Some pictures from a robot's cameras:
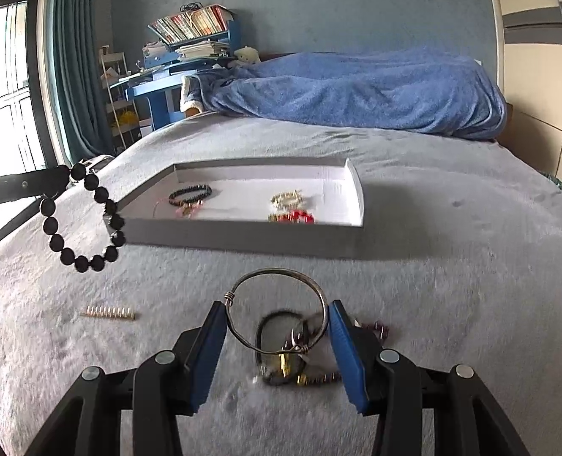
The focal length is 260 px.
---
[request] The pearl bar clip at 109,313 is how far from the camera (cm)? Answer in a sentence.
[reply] The depth of the pearl bar clip at 109,313 is 18.5 centimetres.
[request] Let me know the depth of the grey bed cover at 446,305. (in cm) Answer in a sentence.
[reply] The z-distance from the camera to the grey bed cover at 446,305 is 17.5 centimetres.
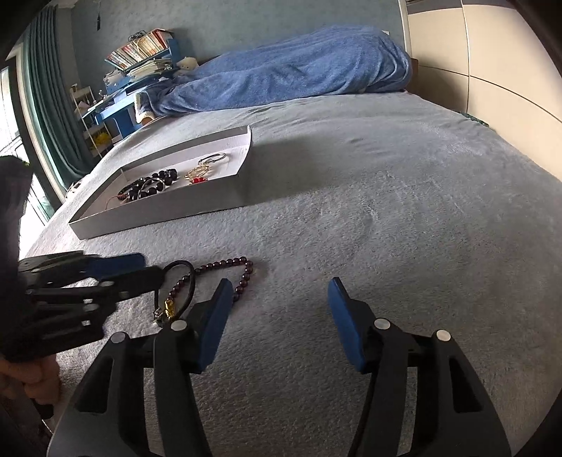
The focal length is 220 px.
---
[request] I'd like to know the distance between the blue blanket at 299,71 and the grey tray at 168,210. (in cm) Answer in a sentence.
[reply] The real-world distance between the blue blanket at 299,71 and the grey tray at 168,210 is approximately 93.3 centimetres.
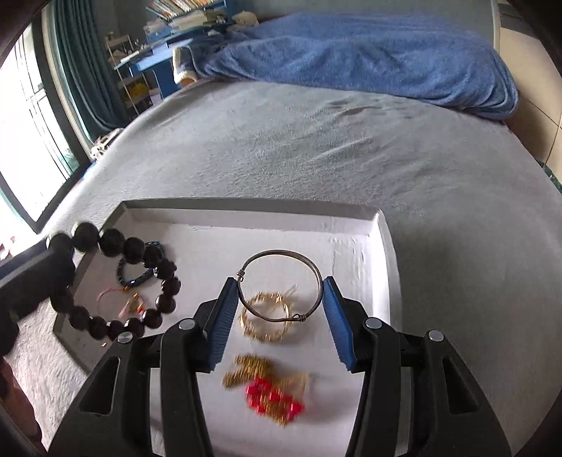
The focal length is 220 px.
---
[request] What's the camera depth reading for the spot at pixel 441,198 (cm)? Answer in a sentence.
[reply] From where the picture was taken, the spot at pixel 441,198 is about 21.6 centimetres away.
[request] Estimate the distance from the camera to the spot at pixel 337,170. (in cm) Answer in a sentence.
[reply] Measured from the camera, the spot at pixel 337,170 is 26.8 centimetres away.
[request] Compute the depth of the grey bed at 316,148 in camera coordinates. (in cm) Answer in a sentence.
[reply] From the viewpoint of this photo, the grey bed at 316,148 is 30.5 centimetres away.
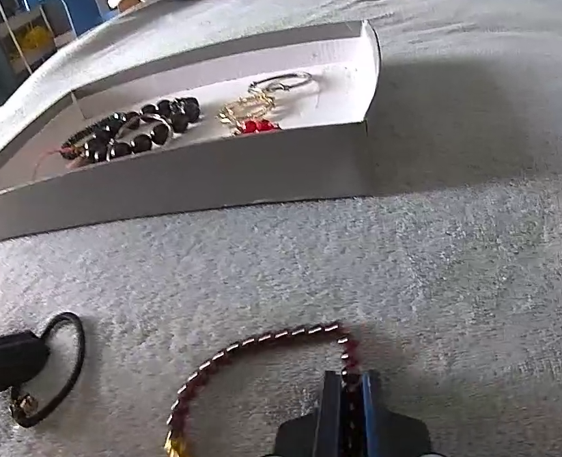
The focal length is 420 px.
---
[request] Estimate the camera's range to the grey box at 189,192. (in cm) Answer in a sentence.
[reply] The photo places the grey box at 189,192 at a depth of 19.8 centimetres.
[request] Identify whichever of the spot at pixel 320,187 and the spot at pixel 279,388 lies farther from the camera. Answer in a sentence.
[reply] Out of the spot at pixel 320,187 and the spot at pixel 279,388, the one further from the camera is the spot at pixel 320,187.
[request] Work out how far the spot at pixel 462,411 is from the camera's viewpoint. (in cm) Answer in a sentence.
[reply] In camera coordinates, the spot at pixel 462,411 has a depth of 10.1 centimetres.
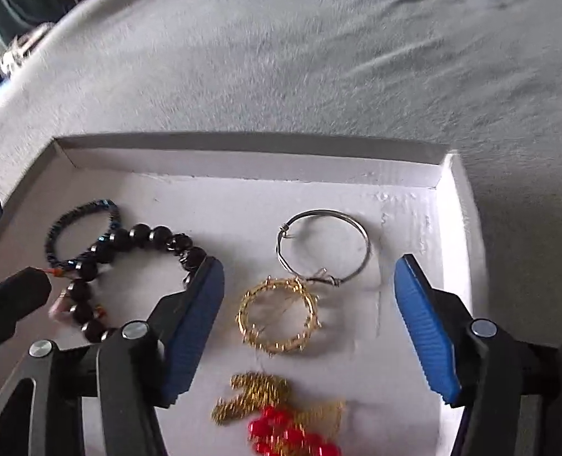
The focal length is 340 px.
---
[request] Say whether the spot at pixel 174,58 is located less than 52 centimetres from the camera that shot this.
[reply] Yes
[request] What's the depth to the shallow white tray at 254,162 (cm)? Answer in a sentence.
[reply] The shallow white tray at 254,162 has a depth from the camera of 20.2 centimetres.
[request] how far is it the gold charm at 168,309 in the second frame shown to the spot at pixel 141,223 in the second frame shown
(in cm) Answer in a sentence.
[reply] From the gold charm at 168,309 in the second frame shown to the spot at pixel 141,223 in the second frame shown it is 14.3 centimetres.
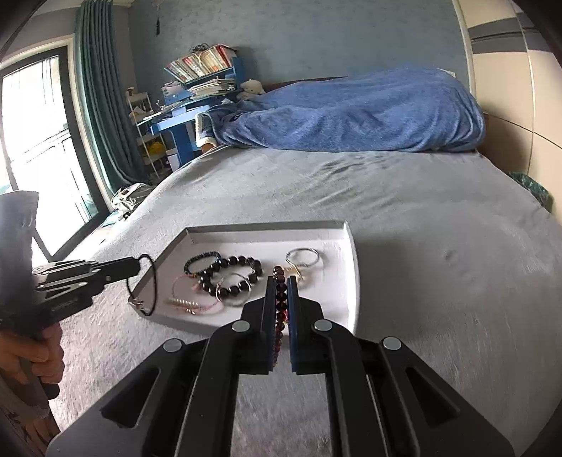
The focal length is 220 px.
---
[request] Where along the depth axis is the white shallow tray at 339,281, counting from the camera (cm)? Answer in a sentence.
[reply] The white shallow tray at 339,281 is at a depth of 27.2 centimetres.
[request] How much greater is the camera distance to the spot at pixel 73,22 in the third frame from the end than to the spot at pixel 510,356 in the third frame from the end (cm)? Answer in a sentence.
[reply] The camera's distance to the spot at pixel 73,22 in the third frame from the end is greater than its distance to the spot at pixel 510,356 in the third frame from the end by 155.7 centimetres.
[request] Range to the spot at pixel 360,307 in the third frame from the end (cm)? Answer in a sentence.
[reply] The z-distance from the camera to the spot at pixel 360,307 in the third frame from the end is 13.9 centimetres.
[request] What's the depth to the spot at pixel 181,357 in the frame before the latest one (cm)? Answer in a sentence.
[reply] The distance between the lens and the spot at pixel 181,357 in the frame before the latest one is 8.2 centimetres.
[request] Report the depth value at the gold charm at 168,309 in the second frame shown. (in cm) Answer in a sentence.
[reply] By my estimate, the gold charm at 168,309 in the second frame shown is 13.5 centimetres from the camera.
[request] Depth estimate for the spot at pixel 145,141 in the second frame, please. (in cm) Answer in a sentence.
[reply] The camera is separated from the spot at pixel 145,141 in the second frame by 65.7 centimetres.
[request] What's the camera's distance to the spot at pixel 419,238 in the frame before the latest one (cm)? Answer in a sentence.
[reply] Measured from the camera, the spot at pixel 419,238 in the frame before the latest one is 17.3 centimetres away.
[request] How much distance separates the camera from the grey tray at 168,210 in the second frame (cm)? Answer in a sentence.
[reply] Seen from the camera, the grey tray at 168,210 in the second frame lies at a depth of 21.7 centimetres.
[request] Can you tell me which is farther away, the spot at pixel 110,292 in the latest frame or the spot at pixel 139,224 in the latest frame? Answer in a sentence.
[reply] When the spot at pixel 110,292 in the latest frame and the spot at pixel 139,224 in the latest frame are compared by camera distance, the farther is the spot at pixel 139,224 in the latest frame.
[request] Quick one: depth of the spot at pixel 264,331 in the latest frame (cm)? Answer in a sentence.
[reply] Measured from the camera, the spot at pixel 264,331 in the latest frame is 7.7 centimetres away.
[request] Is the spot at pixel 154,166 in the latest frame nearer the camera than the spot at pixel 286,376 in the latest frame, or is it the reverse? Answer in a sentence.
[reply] In the comparison between the spot at pixel 154,166 in the latest frame and the spot at pixel 286,376 in the latest frame, the closer to the camera is the spot at pixel 286,376 in the latest frame.
